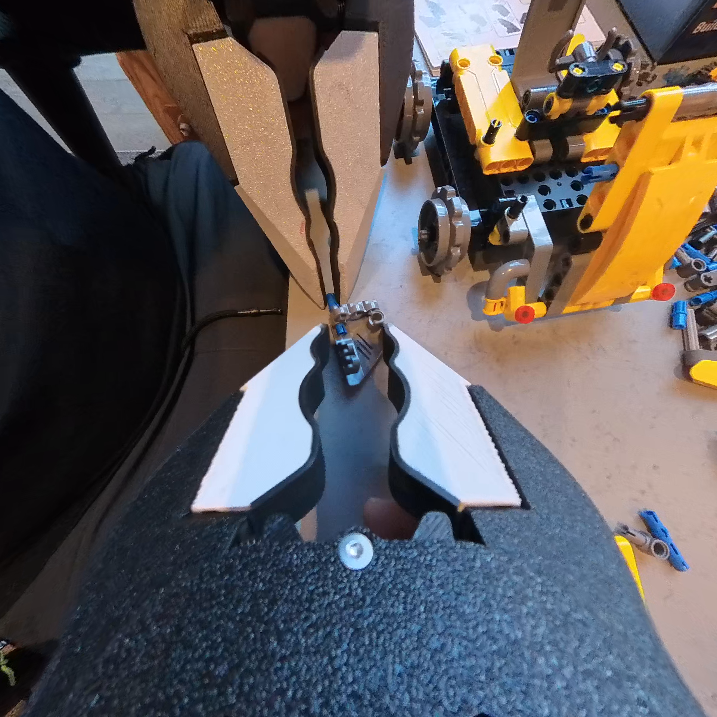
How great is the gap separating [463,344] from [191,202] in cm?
28.2

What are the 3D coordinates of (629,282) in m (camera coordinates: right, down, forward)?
(0.109, -0.030, 0.120)

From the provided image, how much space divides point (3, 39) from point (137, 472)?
14.29 inches

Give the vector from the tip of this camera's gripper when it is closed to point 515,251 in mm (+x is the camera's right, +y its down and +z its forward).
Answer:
(88, -46, 14)

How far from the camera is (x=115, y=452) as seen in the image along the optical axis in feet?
0.702

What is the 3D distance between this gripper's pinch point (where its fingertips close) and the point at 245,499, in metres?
0.102

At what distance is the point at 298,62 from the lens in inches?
4.83

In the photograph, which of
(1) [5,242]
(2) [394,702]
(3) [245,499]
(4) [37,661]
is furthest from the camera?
(4) [37,661]

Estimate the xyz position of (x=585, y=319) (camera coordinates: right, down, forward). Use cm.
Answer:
(12.1, -2.1, 16.0)

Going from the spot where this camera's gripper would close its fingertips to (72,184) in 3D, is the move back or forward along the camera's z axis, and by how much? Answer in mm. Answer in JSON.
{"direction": "forward", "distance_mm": 38}

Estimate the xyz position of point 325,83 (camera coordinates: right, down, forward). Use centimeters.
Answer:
(-1.2, -10.0, 11.0)

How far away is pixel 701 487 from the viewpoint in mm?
139

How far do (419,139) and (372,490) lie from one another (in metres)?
0.186

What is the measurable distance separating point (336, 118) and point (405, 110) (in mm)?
66

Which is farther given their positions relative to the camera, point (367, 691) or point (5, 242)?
point (5, 242)

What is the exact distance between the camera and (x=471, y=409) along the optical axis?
8.7cm

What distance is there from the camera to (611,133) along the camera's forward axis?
0.460 feet

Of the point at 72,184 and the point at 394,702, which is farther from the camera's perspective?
the point at 72,184

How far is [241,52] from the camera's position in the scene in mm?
102

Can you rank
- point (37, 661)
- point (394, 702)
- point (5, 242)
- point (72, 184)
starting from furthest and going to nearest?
point (37, 661)
point (72, 184)
point (5, 242)
point (394, 702)

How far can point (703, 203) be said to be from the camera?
0.100 metres

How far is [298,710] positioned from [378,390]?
119 mm

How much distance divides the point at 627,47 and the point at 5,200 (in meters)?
0.325

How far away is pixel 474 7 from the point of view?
0.215 m

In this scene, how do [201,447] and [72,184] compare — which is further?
[72,184]

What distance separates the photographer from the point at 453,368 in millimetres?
154

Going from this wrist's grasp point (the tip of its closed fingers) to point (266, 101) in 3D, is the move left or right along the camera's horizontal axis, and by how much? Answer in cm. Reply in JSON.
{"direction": "left", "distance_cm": 3.3}
